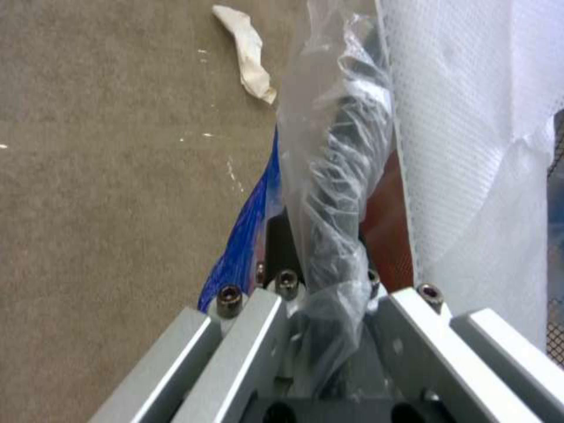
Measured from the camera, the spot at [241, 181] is 0.547 metres away.
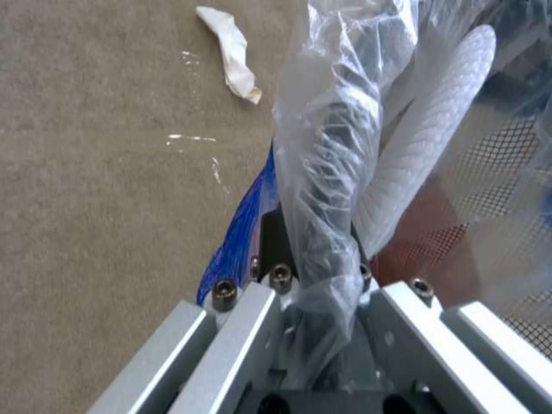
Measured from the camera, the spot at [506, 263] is 0.193 metres away.
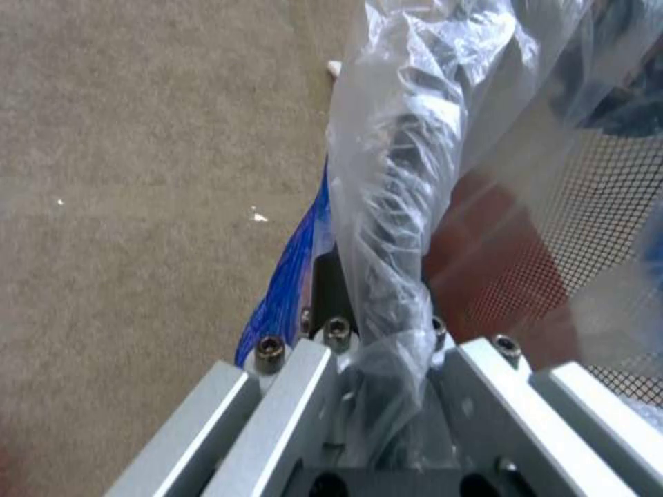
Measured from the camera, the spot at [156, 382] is 0.370 metres away.
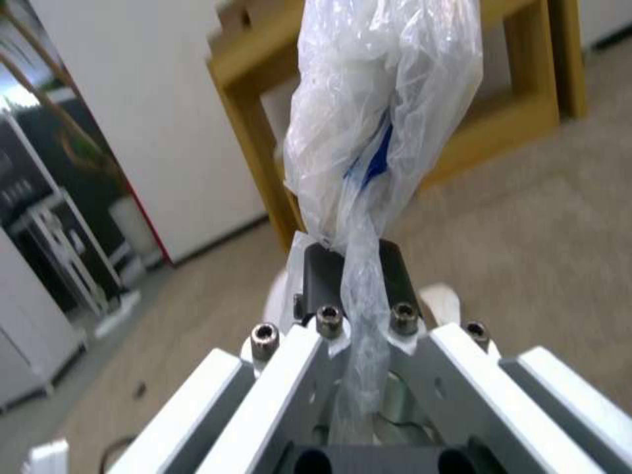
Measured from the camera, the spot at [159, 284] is 2.283 metres away.
